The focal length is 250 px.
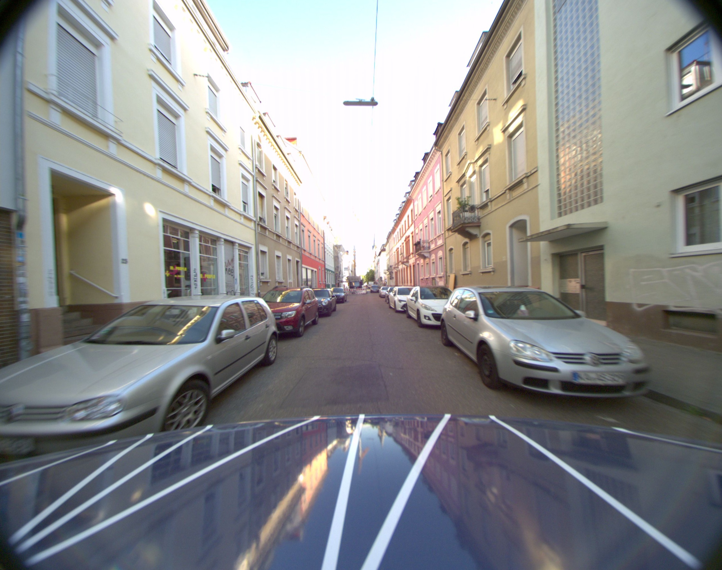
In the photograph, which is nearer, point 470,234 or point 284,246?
point 470,234

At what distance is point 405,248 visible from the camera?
1438 inches

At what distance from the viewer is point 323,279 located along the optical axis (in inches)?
1411

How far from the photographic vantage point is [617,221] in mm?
5935

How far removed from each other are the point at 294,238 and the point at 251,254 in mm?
8513

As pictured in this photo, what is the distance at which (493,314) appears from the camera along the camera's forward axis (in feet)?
19.1

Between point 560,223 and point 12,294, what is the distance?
1246 centimetres

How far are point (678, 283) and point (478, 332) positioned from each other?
4.30 m

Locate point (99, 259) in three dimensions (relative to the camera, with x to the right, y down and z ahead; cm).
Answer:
(-631, -68, 609)

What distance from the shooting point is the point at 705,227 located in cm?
476

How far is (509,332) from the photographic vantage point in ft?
12.1

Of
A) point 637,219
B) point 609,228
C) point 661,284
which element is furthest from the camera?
point 609,228

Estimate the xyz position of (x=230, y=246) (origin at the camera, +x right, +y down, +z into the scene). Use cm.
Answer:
(-607, -190, 1170)

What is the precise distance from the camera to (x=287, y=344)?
7.73 metres

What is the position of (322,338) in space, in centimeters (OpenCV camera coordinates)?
(-131, 165, 825)

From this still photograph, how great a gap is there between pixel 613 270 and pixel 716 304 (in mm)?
1897

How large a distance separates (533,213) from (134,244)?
12225 mm

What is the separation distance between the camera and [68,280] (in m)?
6.06

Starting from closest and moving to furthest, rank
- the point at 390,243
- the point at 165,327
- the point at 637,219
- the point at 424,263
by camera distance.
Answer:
the point at 165,327
the point at 637,219
the point at 424,263
the point at 390,243

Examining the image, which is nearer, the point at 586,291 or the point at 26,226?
the point at 26,226

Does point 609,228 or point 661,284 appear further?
point 609,228

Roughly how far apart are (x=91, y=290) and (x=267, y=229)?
1000 cm

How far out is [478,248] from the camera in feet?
43.2
